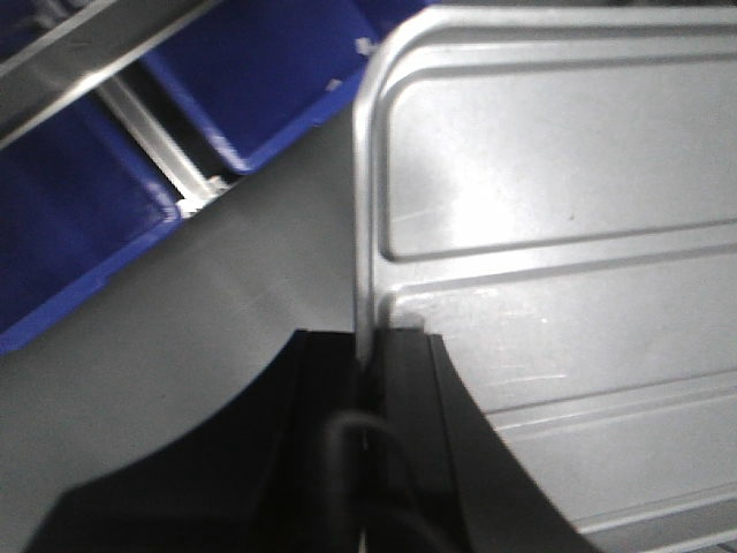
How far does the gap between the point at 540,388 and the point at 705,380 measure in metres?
0.054

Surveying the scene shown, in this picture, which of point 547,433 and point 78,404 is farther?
point 78,404

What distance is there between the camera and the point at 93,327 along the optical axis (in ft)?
3.162

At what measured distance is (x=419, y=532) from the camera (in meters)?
0.069

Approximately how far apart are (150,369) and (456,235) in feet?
3.164

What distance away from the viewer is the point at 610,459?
0.158m

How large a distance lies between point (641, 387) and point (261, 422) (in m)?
0.116

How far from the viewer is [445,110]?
0.401 ft

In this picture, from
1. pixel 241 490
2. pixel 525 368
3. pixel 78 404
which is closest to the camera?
pixel 241 490

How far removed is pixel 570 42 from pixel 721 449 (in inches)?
5.28

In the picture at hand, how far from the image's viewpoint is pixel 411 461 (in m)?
0.075

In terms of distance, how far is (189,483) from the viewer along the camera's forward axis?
0.066m

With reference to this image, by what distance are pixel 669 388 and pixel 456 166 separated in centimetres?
9.1

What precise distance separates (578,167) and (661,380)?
0.068 meters

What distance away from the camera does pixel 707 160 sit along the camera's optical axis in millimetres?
142

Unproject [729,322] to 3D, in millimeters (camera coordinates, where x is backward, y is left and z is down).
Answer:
(-155, -101, 19)

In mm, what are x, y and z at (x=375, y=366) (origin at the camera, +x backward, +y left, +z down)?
(-107, -4, 22)

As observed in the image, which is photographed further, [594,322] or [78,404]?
[78,404]

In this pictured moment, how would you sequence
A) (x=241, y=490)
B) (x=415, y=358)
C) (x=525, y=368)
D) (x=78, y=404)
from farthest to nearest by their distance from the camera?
(x=78, y=404)
(x=525, y=368)
(x=415, y=358)
(x=241, y=490)

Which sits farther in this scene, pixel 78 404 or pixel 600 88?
pixel 78 404

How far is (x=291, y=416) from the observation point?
86 mm

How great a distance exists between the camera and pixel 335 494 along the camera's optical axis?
0.082 m

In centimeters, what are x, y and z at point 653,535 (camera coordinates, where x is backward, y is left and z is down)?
(-17.4, -9.1, 8.7)
